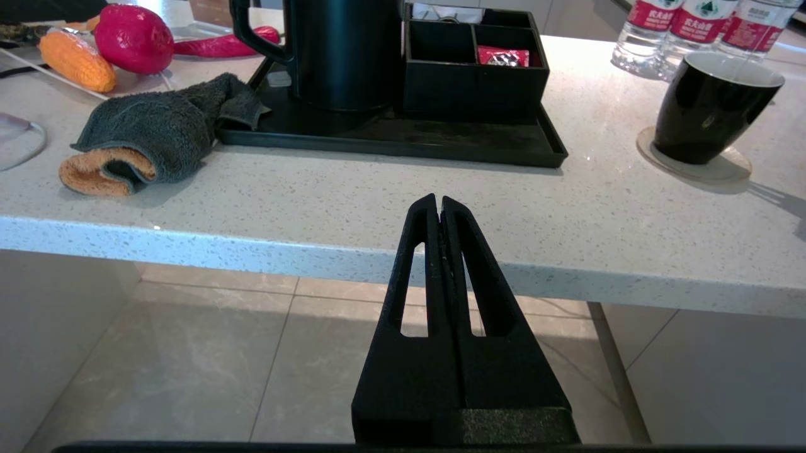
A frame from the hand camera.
- the cup len: 13cm
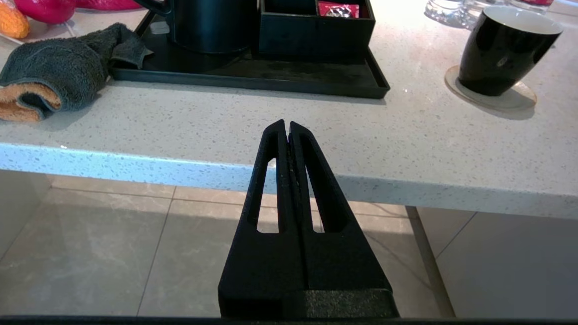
- the black cup len: 12cm
